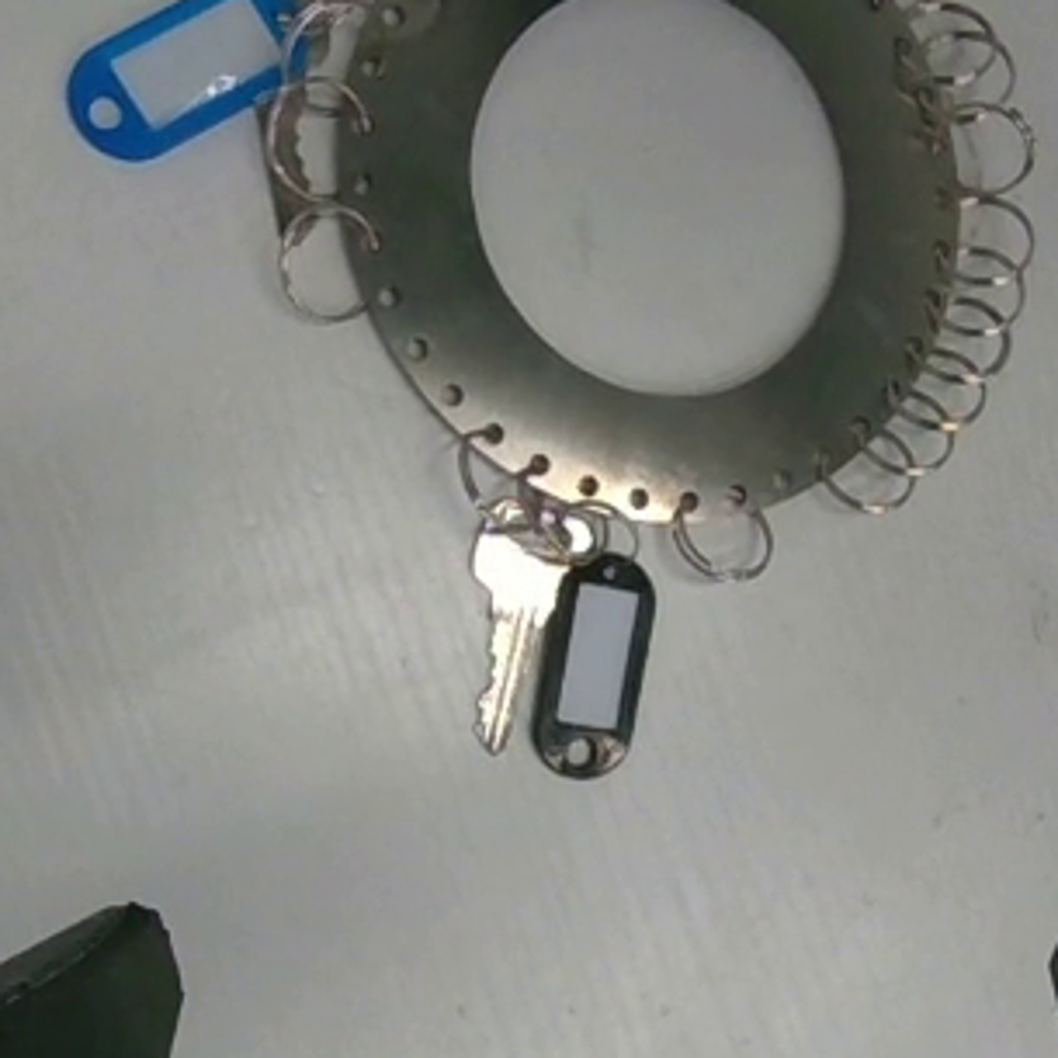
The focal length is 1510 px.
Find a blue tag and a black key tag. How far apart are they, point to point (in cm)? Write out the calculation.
Blue tag: at (182, 71), depth ~ 28.8 cm
Black key tag: at (601, 626), depth ~ 32.4 cm
Gap in the image plane ~ 13.1 cm
Depth gap = 32.4 - 28.8 = 3.6 cm
Distance = sqrt(gap in the image plane**2 + depth gap**2) = sqrt(13.1**2 + 3.6**2) = 13.6 cm
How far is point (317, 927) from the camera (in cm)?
31.3
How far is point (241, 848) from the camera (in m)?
0.307
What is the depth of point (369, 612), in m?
0.311
